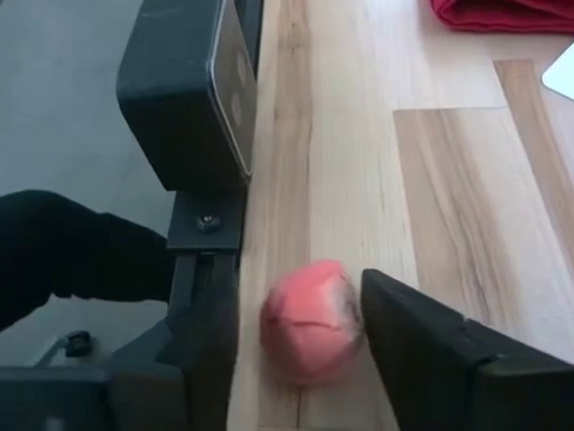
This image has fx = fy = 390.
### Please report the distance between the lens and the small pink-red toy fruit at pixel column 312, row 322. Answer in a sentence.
As far as I can tell, the small pink-red toy fruit at pixel column 312, row 322 is 97 mm from the camera.

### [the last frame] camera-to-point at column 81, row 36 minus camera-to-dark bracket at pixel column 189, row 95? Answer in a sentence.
The extra depth of the point at column 81, row 36 over the dark bracket at pixel column 189, row 95 is 1280 mm.

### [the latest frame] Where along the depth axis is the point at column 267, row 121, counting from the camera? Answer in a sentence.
The scene depth at the point at column 267, row 121 is 157 mm.

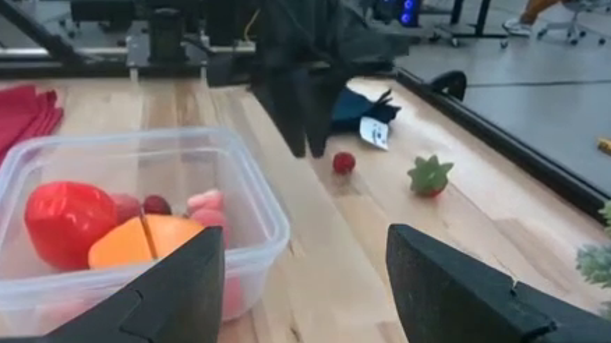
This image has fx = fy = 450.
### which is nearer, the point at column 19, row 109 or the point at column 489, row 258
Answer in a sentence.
Of the point at column 489, row 258 and the point at column 19, row 109, the one nearer the lens is the point at column 489, row 258.

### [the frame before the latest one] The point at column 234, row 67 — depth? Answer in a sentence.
The point at column 234, row 67 lies at roughly 114 mm from the camera.

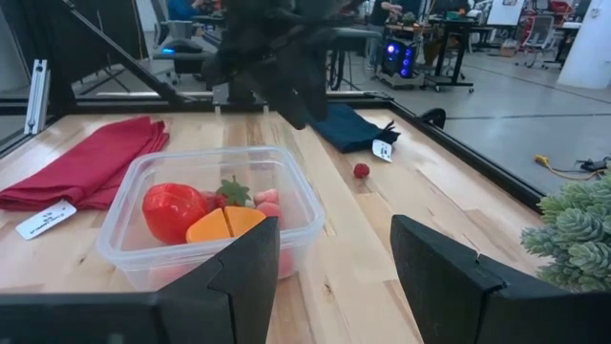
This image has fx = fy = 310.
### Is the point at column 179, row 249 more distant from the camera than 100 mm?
Yes

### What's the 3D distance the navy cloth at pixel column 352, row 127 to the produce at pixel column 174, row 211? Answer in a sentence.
The distance from the navy cloth at pixel column 352, row 127 to the produce at pixel column 174, row 211 is 399 mm.

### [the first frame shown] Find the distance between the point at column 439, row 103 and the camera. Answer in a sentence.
The depth of the point at column 439, row 103 is 154 mm.

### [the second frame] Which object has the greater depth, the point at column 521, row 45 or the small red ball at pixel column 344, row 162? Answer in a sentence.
Looking at the point at column 521, row 45 and the small red ball at pixel column 344, row 162, the one further back is the point at column 521, row 45.

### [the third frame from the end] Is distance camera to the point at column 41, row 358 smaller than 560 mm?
No

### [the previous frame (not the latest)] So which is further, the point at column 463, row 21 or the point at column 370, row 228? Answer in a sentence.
For the point at column 463, row 21 versus the point at column 370, row 228, the deeper object is the point at column 463, row 21.

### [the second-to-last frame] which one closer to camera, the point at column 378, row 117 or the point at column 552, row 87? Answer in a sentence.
Of the point at column 378, row 117 and the point at column 552, row 87, the one in front from the camera's view is the point at column 378, row 117.

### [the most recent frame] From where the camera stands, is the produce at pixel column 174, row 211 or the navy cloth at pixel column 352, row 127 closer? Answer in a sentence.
Comparing the produce at pixel column 174, row 211 with the navy cloth at pixel column 352, row 127, the nearer to the camera is the produce.

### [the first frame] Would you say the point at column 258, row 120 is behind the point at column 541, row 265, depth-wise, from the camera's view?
Yes

